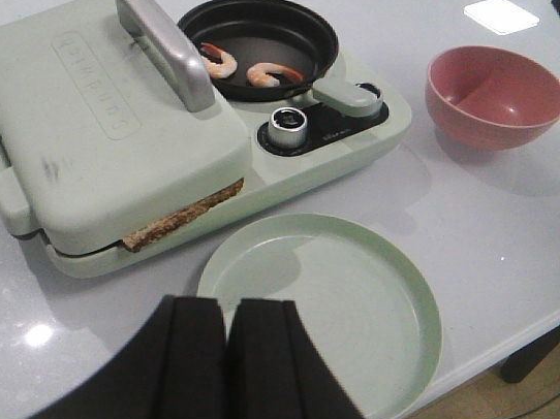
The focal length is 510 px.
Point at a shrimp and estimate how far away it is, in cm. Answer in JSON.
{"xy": [260, 72], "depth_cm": 50.0}
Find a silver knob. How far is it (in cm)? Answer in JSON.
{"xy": [287, 124], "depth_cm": 43.1}
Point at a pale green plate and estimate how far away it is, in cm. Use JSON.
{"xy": [366, 304], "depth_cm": 40.5}
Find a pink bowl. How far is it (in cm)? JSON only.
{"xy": [494, 99], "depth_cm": 56.2}
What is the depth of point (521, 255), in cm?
44.9
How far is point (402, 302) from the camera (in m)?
0.407
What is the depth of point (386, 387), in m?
0.363
